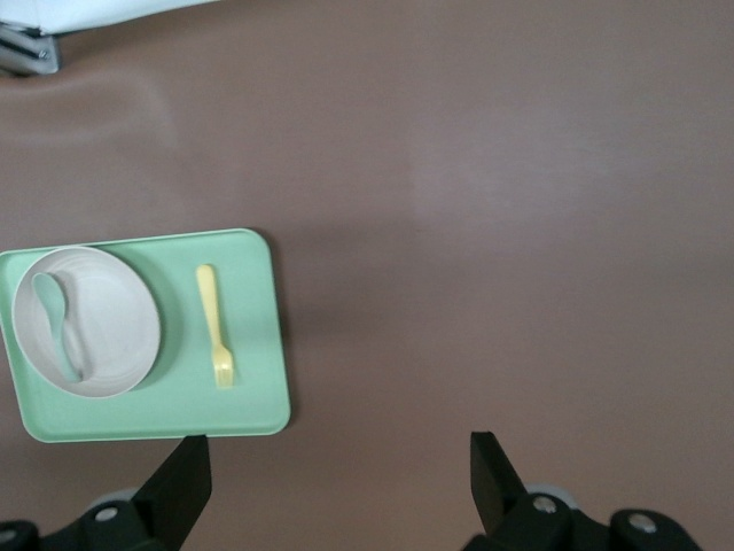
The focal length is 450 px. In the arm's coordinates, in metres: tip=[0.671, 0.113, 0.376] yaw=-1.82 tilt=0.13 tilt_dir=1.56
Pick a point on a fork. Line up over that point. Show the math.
Fork: pixel (223, 361)
Where the gripper would land: (397, 281)
Gap right in the image ≈ -0.222 m
Gap up in the image ≈ -0.102 m
Image right, in the arm's axes = (cos(yaw), sin(yaw)) = (cos(-1.82), sin(-1.82)) = (-0.247, -0.969)
Image up, in the arm's axes = (-sin(yaw), cos(yaw)) = (0.969, -0.247)
Move = gap right · image right + gap up · image up = -0.222 · (-0.247, -0.969) + (-0.102) · (0.969, -0.247) = (-0.044, 0.240) m
New position = tip + move = (0.671, 0.113) + (-0.044, 0.240) = (0.627, 0.353) m
Length of the move = √((-0.044)² + 0.240²) = 0.244 m
Lined up before moving (within 0.02 m)? 0.244 ≥ 0.02, so no
